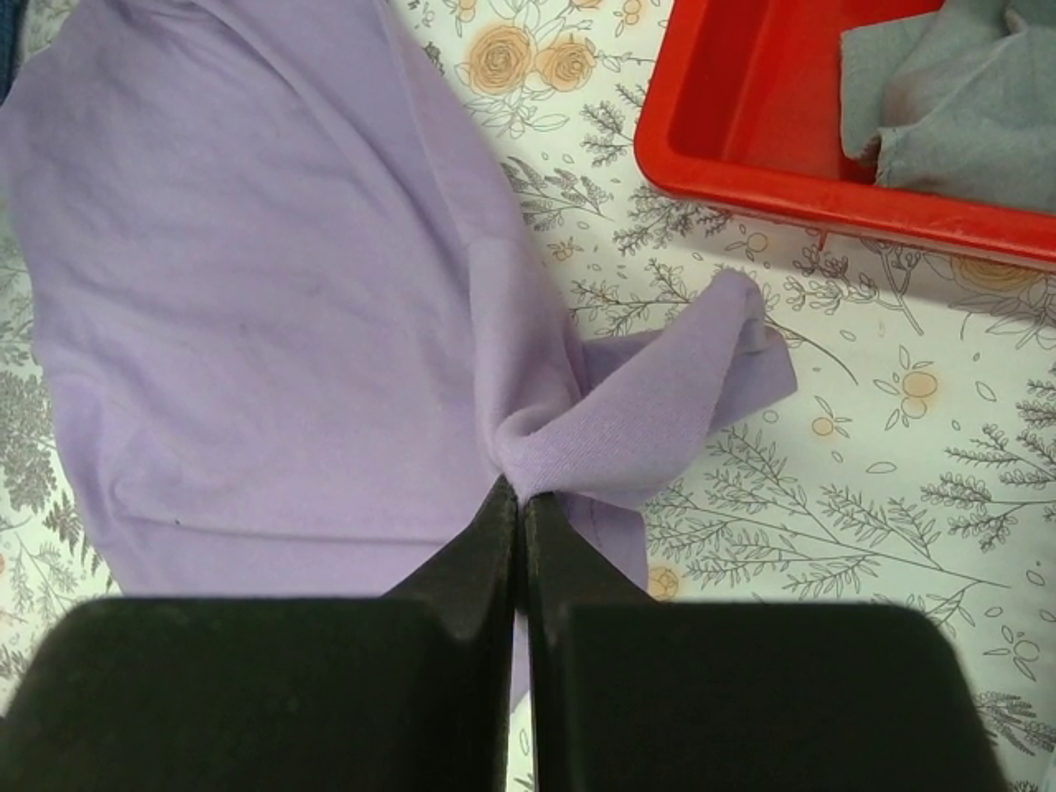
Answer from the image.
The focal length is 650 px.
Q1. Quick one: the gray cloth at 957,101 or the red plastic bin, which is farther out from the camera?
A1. the red plastic bin

